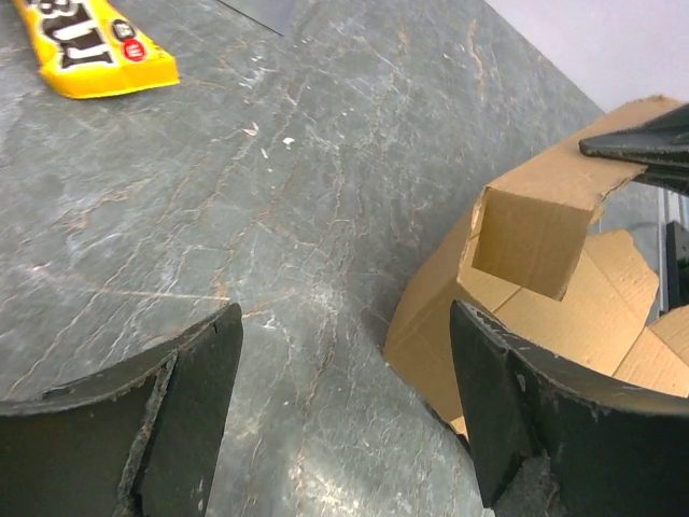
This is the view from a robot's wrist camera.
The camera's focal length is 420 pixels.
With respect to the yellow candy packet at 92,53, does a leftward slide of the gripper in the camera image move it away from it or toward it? Toward it.
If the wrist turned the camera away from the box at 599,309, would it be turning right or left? Left.
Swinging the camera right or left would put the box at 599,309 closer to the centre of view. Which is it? Right.
